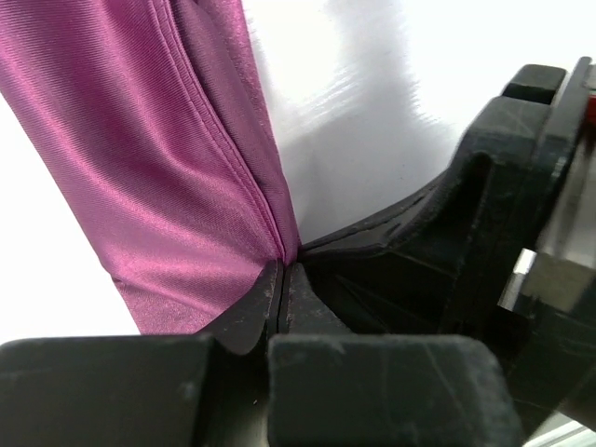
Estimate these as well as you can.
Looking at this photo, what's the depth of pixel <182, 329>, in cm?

That's 17.2 cm.

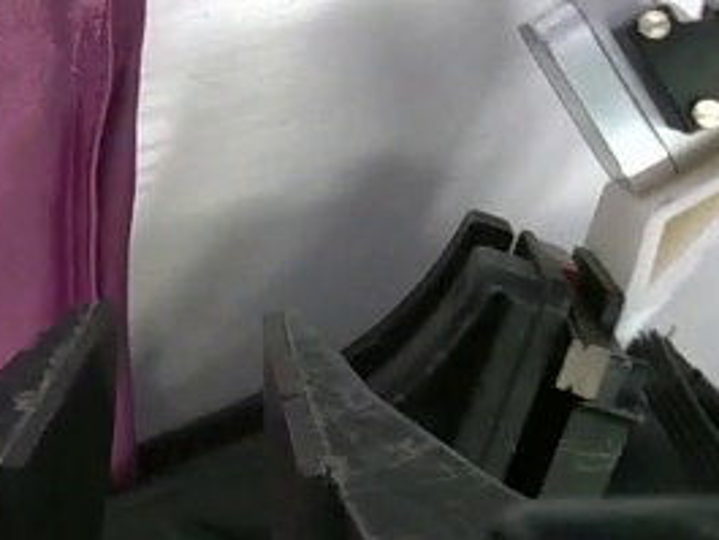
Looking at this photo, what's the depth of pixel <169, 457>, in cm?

That's 24.0 cm.

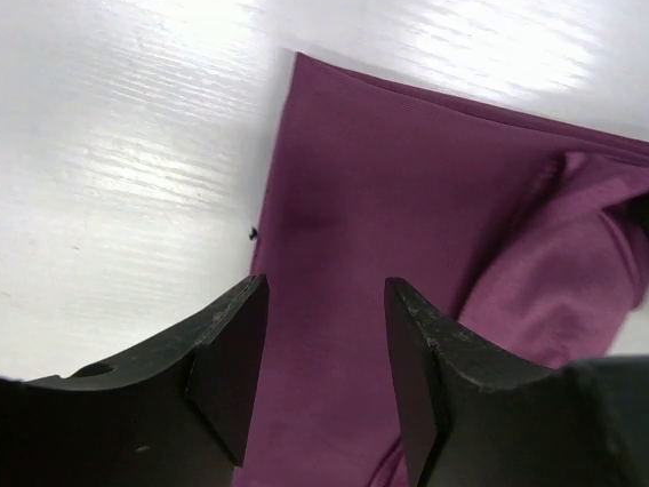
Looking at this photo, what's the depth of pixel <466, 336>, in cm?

That's 9.3 cm.

